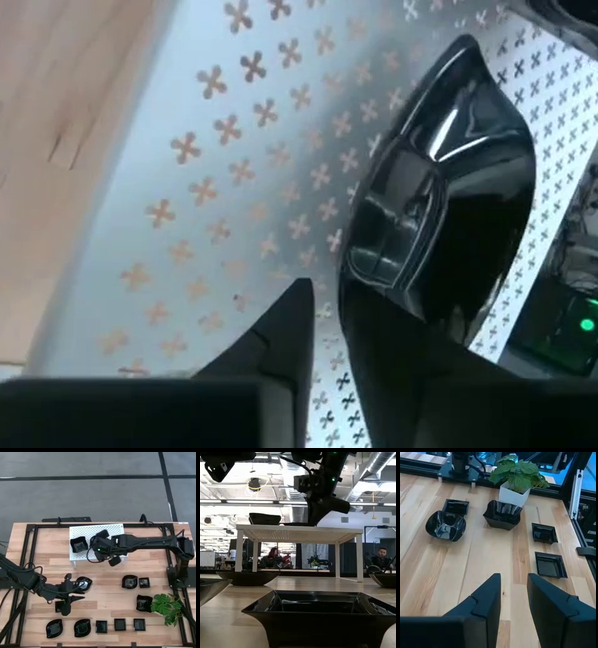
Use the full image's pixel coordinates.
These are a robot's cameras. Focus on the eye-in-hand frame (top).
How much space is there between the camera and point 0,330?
7.91 inches

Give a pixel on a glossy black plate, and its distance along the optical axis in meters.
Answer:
(447, 198), 0.128 meters

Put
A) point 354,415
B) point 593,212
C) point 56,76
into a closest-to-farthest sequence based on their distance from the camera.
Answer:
point 354,415 < point 56,76 < point 593,212

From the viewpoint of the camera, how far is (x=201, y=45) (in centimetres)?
8.7

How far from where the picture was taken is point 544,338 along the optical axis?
94.70 inches

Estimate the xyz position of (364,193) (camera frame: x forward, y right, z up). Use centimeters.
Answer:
(11.9, 1.9, 0.9)

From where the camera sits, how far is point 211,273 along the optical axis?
10.5 cm

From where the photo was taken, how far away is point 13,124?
18.1cm

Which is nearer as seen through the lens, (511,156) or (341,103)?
(341,103)

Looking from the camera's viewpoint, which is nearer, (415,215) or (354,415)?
(415,215)

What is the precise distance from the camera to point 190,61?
0.286ft

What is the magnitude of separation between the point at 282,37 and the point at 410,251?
0.237 feet

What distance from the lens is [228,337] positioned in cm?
11.4

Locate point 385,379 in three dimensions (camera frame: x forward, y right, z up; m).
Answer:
(0.074, 0.016, -0.029)

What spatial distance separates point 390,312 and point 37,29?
0.196 m

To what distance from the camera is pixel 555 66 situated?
172 millimetres

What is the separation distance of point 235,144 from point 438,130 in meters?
0.062

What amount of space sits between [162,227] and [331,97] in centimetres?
5.7
